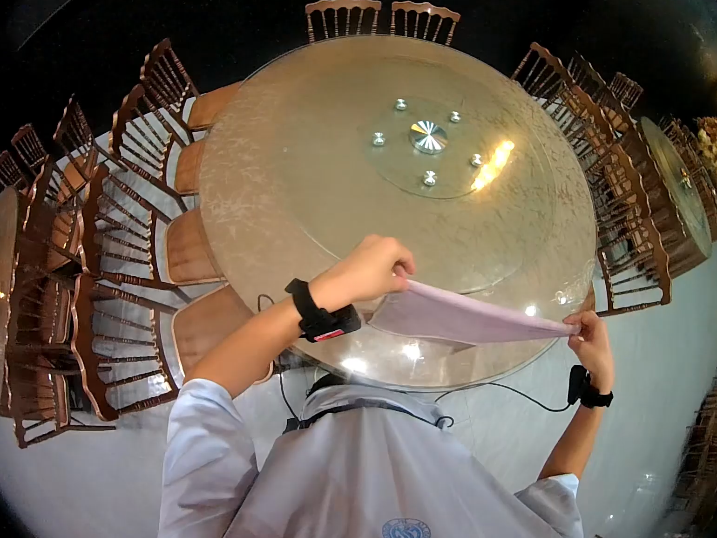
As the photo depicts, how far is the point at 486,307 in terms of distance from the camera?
41.8 centimetres

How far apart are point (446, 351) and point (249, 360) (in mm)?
561

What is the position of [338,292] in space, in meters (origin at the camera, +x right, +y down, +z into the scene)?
(-0.021, 0.025, 0.306)

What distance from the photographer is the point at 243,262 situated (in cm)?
72.7

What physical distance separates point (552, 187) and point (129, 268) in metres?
2.401

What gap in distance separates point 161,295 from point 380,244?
1.499 metres

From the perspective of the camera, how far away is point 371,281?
1.043ft

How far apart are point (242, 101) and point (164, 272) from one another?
737mm

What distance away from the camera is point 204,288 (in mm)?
1355

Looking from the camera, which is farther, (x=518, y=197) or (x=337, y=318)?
(x=518, y=197)

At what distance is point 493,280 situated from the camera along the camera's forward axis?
0.788 meters

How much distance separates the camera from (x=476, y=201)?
884 mm

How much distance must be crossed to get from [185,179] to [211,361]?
1.173 metres

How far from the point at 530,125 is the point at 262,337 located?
141.2 cm

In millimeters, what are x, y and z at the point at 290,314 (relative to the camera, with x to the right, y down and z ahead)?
(-74, 50, 306)

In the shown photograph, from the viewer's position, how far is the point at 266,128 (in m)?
0.875

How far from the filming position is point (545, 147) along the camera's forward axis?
1.028 metres

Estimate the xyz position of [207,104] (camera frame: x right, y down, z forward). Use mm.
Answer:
(-815, -866, 1188)

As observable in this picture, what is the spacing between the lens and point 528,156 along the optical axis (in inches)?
38.33
